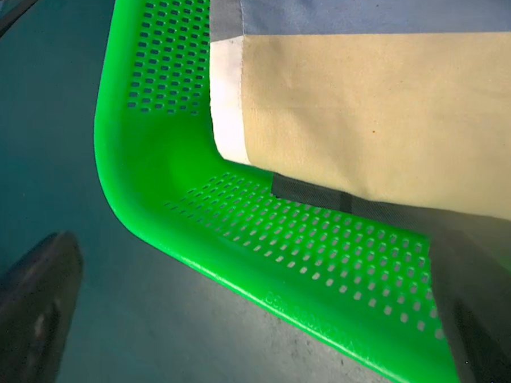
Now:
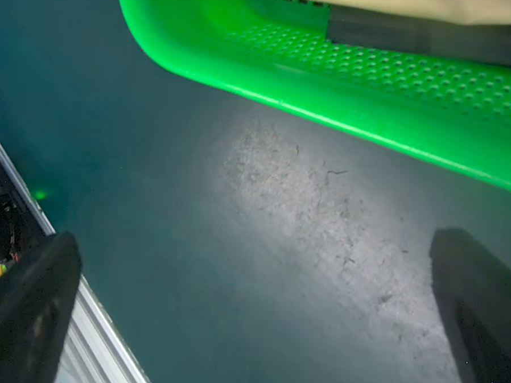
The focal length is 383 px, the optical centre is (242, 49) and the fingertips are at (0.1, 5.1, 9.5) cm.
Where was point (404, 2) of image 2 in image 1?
[322, 178]
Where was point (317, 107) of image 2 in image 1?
[245, 284]
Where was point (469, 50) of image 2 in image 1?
[379, 215]
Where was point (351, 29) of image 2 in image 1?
[290, 188]
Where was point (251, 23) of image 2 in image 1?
[212, 171]
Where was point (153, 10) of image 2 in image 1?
[123, 175]
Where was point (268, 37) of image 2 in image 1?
[222, 191]
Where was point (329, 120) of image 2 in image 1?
[254, 298]
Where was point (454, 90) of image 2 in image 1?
[361, 262]
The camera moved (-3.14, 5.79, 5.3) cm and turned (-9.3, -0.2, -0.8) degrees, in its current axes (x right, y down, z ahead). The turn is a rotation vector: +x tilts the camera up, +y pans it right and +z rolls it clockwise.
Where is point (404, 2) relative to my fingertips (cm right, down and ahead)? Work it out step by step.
Match in image 1: (322, 178)
Lens distortion: small, but non-square pixels can throw off triangulation
Depth ≈ 19.1 cm
Right of the camera = (x − centre x) × depth / focal length = (404 − 242) × 19.1 / 383 = 8.1 cm
Down from the camera = (y − centre y) × depth / focal length = (2 − 49) × 19.1 / 383 = -2.3 cm
From the fingertips = (right, down, depth) − fingertips = (8.1, -2.3, 19.1) − (0.1, 5.1, 9.5) = (8.0, -7.4, 9.6) cm
Between the fingers? no
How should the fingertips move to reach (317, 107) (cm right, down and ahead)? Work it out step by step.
Match in image 1: (245, 284)
Lens distortion: small, but non-square pixels can throw off triangulation
Depth ≈ 16.5 cm
Right of the camera = (x − centre x) × depth / focal length = (317 − 242) × 16.5 / 383 = 3.2 cm
Down from the camera = (y − centre y) × depth / focal length = (107 − 49) × 16.5 / 383 = 2.5 cm
From the fingertips = (right, down, depth) − fingertips = (3.2, 2.5, 16.5) − (0.1, 5.1, 9.5) = (3.1, -2.6, 7.0) cm
Between the fingers? no
